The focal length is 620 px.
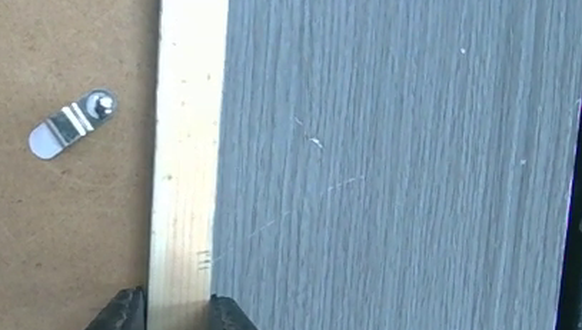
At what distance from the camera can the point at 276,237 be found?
0.241 m

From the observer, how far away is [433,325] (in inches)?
10.35

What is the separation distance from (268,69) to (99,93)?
0.067m

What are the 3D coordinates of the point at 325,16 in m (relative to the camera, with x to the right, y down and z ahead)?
(0.012, -0.057, 0.251)

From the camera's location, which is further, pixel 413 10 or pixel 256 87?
pixel 413 10

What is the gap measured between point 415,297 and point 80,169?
0.473 ft

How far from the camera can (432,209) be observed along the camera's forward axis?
0.867 ft

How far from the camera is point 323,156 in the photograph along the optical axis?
24.9 centimetres

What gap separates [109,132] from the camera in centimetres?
20.7

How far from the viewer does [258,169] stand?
23.9 cm

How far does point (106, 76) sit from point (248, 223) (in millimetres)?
76

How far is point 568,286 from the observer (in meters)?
0.286

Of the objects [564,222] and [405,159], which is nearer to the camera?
[405,159]

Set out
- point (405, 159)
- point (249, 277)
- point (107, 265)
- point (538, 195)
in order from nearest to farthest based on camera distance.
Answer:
1. point (107, 265)
2. point (249, 277)
3. point (405, 159)
4. point (538, 195)

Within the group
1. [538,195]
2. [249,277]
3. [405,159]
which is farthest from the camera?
[538,195]

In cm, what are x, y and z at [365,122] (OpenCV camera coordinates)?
(2.8, -1.6, 25.5)

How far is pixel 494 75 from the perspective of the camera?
0.276m

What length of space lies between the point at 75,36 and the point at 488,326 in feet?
0.664

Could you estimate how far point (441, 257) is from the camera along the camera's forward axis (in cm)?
26.5

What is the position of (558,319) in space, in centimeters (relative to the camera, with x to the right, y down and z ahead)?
(11.4, 6.8, 28.4)
